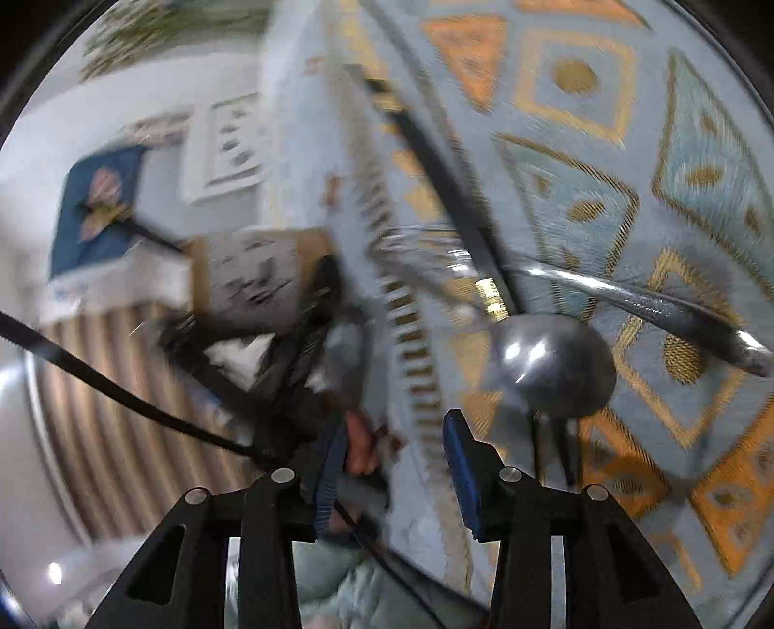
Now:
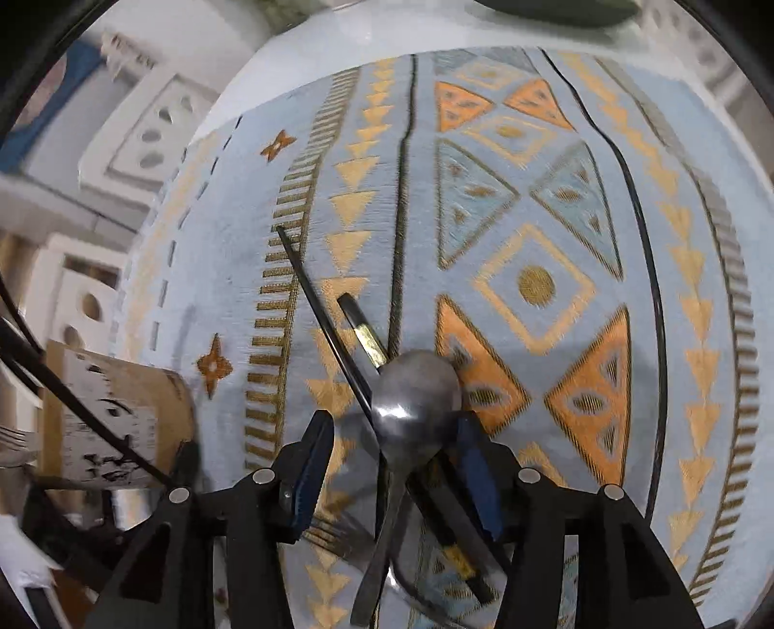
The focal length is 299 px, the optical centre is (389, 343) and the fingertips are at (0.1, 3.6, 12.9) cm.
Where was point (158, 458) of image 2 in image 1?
[300, 275]
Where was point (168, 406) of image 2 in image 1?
[304, 237]
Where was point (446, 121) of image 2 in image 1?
out of view
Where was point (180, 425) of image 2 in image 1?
[318, 247]
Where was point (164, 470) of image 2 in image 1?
[306, 286]
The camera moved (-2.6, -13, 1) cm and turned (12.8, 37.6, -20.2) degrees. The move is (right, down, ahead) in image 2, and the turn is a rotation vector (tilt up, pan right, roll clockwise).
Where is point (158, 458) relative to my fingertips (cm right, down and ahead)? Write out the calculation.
Match in image 1: (300, 275)
Lens distortion: too large to triangulate
Depth by eye ≈ 14.2 cm
Right of the camera ≈ -15.2 cm
Down from the camera ≈ 7.6 cm
Offset = (right, down, depth) - fingertips = (-15.2, 7.6, 14.2) - (0.1, 3.6, 12.9) = (-15.3, 4.0, 1.3) cm
If I closed now, would that point be between the fingertips? no
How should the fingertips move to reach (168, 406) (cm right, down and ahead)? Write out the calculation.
Match in image 1: (304, 237)
Lens distortion: too large to triangulate
Depth by eye ≈ 15.9 cm
Right of the camera ≈ -15.1 cm
Down from the camera ≈ 4.3 cm
Offset = (right, down, depth) - fingertips = (-15.1, 4.3, 15.9) - (0.1, 3.6, 12.9) = (-15.2, 0.7, 3.0) cm
If I closed now, would that point be between the fingertips? no
